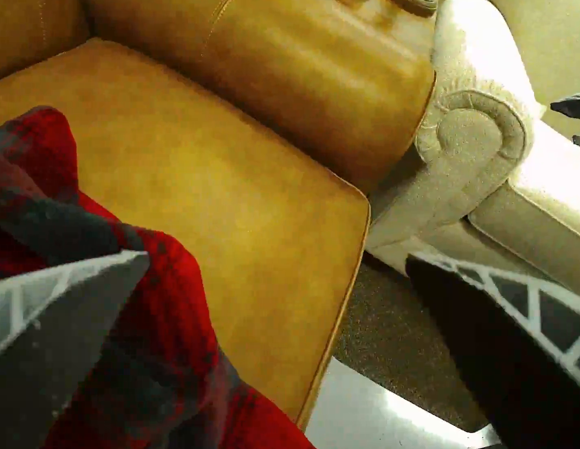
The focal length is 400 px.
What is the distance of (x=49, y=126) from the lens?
0.940 feet

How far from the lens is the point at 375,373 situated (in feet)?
3.384

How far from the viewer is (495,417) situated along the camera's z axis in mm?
80

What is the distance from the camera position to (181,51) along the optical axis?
0.565m

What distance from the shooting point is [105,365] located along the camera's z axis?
0.525 feet

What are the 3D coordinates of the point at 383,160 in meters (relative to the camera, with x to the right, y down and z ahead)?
(0.146, -0.095, 0.603)

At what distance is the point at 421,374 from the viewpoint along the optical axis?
42.54 inches

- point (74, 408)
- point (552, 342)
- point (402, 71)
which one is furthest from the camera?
point (402, 71)

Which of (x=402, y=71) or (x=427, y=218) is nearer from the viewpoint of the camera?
(x=402, y=71)

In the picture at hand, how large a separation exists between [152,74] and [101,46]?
0.363 feet

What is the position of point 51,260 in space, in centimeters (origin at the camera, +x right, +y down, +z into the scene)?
(-8.5, 1.5, 13.8)

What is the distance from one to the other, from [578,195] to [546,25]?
1.871 feet

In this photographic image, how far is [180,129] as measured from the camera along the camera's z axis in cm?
49.7

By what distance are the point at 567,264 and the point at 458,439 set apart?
0.473m

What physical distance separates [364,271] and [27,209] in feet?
3.665

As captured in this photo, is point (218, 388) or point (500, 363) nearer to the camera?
point (500, 363)

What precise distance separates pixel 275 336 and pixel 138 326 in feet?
0.918

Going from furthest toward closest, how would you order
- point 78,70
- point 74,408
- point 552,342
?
point 78,70
point 74,408
point 552,342

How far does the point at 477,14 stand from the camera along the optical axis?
3.267 ft

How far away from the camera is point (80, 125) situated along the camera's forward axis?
43.2 cm

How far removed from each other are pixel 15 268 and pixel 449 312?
0.174m

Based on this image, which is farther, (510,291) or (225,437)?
(225,437)

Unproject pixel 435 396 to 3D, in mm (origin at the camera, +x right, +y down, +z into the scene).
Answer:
(379, 454, 1061)
